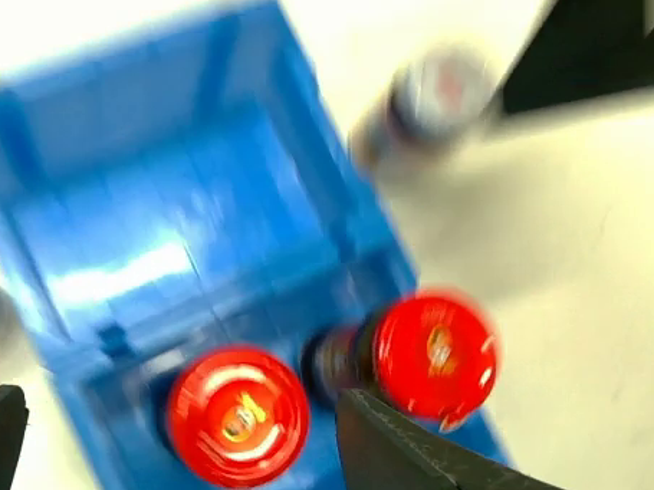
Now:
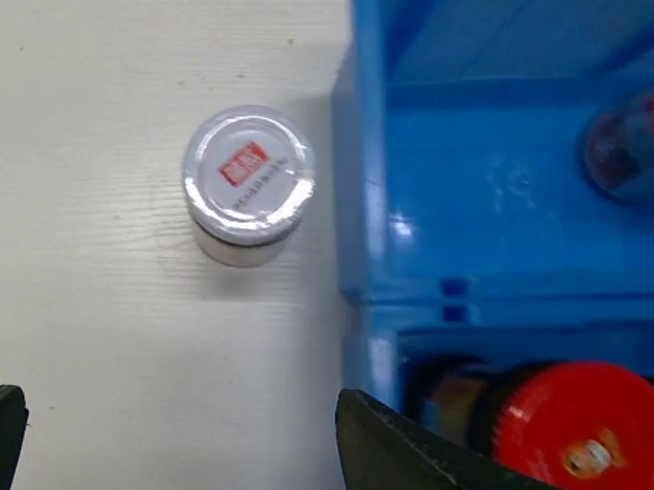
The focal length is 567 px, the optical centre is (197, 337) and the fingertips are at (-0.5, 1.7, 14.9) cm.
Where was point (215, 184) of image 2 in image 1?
out of view
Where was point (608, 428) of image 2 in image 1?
[246, 394]
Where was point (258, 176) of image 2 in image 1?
out of view
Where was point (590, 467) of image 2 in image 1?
[243, 429]
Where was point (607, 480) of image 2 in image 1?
[256, 434]
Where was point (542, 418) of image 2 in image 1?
[196, 407]
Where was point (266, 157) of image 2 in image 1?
out of view
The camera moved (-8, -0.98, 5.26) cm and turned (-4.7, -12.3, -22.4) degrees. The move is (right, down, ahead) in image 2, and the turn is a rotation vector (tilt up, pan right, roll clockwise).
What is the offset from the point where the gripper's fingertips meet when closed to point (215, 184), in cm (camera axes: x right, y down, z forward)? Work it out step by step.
Same point in image 1: out of view, so can't triangulate
Depth ≈ 25.2 cm
Right of the camera = (x - centre x) · depth / focal length = (215 - 197) · 25.2 / 567 = 0.8 cm
Down from the camera = (y - centre y) · depth / focal length = (184 - 337) · 25.2 / 567 = -6.8 cm
Offset = (right, down, depth) - fingertips = (0.8, -6.8, 25.2) - (-0.5, 1.7, 14.9) = (1.3, -8.5, 10.3) cm
If I closed now, would that point be between the fingertips? no
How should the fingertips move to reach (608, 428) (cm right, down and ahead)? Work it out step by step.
Same point in image 1: (246, 394)
Lens distortion: small
Corrected for the turn = (246, 394) rotated by (4.7, 12.3, 22.4) degrees = (351, 388)
Parallax in x = 351 - 608 = -257 px
Pixels from centre = 351 - 197 = 154 px
Depth = (focal length · move right - pixels from centre · move ahead) / parallax = (567 · (-8) - 154 · 5.26) / (-257) = (-4536 - 810.04) / (-257) = -5346.04 / (-257) = 20.8 cm
Right of the camera ≈ 15.3 cm
Down from the camera ≈ 3.4 cm
Offset = (right, down, depth) - fingertips = (15.3, 3.4, 20.8) - (-0.5, 1.7, 14.9) = (15.8, 1.7, 5.9) cm
If I closed now, would that point be between the fingertips? no
